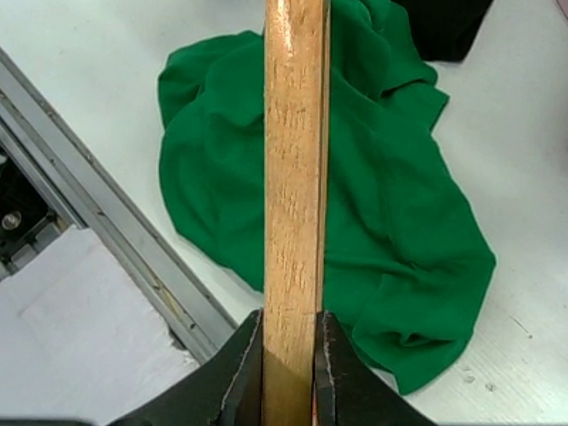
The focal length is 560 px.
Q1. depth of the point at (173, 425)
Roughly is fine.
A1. Depth: 7 cm.

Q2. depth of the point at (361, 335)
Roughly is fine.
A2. Depth: 40 cm.

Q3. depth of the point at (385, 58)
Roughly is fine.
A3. Depth: 41 cm.

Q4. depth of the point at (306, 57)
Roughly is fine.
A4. Depth: 10 cm.

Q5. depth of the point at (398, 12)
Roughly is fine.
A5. Depth: 51 cm.

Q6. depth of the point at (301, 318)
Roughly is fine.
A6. Depth: 11 cm.

